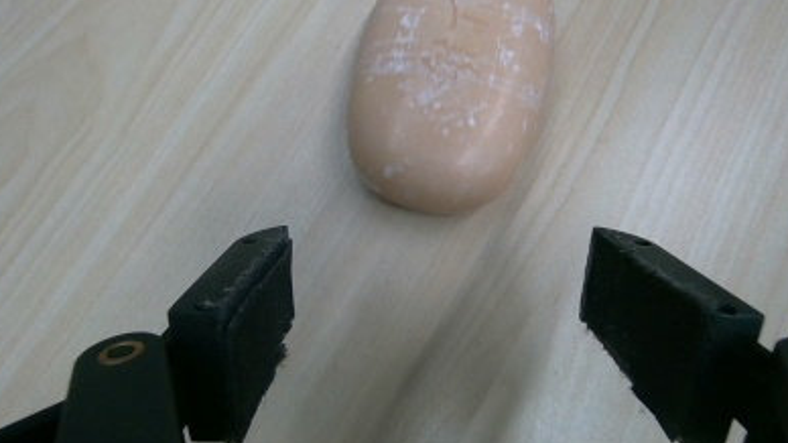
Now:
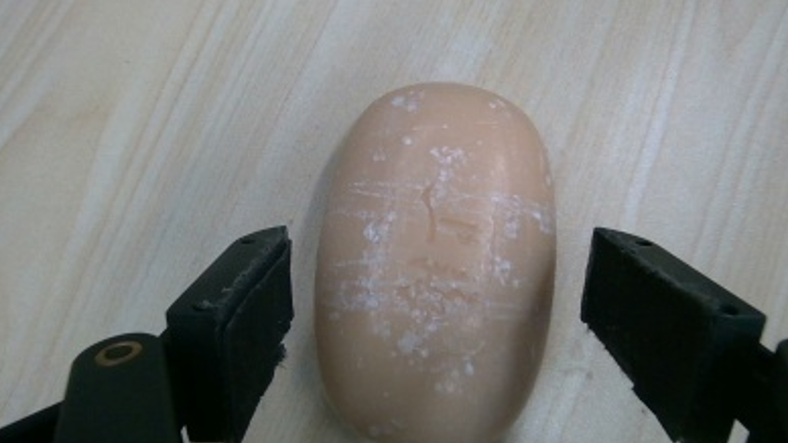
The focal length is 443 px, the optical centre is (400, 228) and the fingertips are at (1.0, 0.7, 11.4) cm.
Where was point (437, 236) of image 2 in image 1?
[457, 26]
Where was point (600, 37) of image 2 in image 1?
out of view
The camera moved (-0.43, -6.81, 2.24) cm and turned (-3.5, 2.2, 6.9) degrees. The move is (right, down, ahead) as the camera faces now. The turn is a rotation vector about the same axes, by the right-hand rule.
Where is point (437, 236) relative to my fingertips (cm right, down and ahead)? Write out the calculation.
In image 1: (457, 26)
Lens distortion: small
Corrected for the turn = (457, 26) rotated by (3.5, -2.2, -6.9) degrees = (414, -11)
Parallax in y = -11 − 236 = -247 px
Pixels from centre = -11 − 228 = -239 px
Depth = (focal length × move down − pixels from centre × move ahead) ÷ parallax = (443 × (-6.81) − (-239) × 2.24) ÷ (-247) = (-3016.83 − (-535.36)) ÷ (-247) = -2481.47 ÷ (-247) = 10.0 cm
Right of the camera = (x − centre x) × depth ÷ focal length = (437 − 400) × 10.0 ÷ 443 = 0.8 cm
Down from the camera = (y − centre y) × depth ÷ focal length = (236 − 228) × 10.0 ÷ 443 = 0.2 cm
From the fingertips = (right, down, depth) − fingertips = (0.8, 0.2, 10.0) − (1.0, 0.7, 11.4) = (-0.2, -0.5, -1.4) cm
Would the fingertips close on that exact spot? yes
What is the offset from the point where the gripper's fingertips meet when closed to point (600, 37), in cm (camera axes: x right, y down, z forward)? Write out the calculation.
In image 1: out of view, so can't triangulate
Estimated depth ≈ 13.8 cm
Right of the camera = (x − centre x) × depth ÷ focal length = (600 − 400) × 13.8 ÷ 443 = 6.2 cm
Down from the camera = (y − centre y) × depth ÷ focal length = (37 − 228) × 13.8 ÷ 443 = -5.9 cm
From the fingertips = (right, down, depth) − fingertips = (6.2, -5.9, 13.8) − (1.0, 0.7, 11.4) = (5.2, -6.6, 2.4) cm
Would the fingertips close on that exact spot? no
